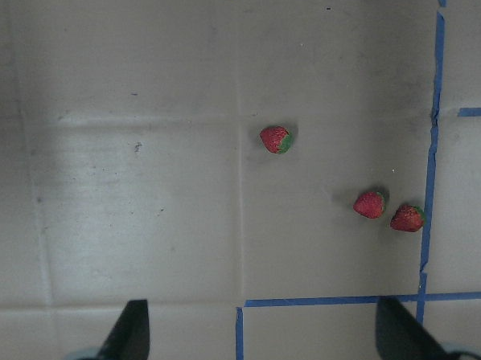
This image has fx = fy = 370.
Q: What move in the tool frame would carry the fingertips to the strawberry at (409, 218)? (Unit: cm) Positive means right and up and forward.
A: [19.8, -2.7, 29.0]
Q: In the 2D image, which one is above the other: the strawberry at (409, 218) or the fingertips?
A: the strawberry at (409, 218)
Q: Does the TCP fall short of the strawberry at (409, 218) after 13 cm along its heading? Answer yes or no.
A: yes
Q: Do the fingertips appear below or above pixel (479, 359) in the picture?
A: above
